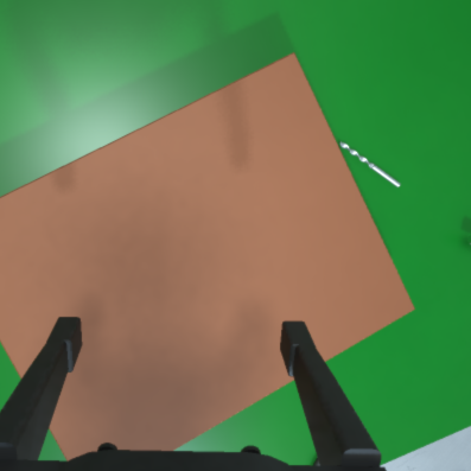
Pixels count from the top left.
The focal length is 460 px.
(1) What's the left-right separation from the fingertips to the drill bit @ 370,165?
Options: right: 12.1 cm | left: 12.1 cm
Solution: right: 12.1 cm
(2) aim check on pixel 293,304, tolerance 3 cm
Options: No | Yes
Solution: No
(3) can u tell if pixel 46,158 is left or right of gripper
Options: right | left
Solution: left
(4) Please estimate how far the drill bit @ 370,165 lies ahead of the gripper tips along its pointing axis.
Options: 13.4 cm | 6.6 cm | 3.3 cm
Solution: 13.4 cm
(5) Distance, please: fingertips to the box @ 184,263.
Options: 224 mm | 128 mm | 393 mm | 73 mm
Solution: 73 mm
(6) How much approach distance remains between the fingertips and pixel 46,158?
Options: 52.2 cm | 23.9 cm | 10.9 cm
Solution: 10.9 cm
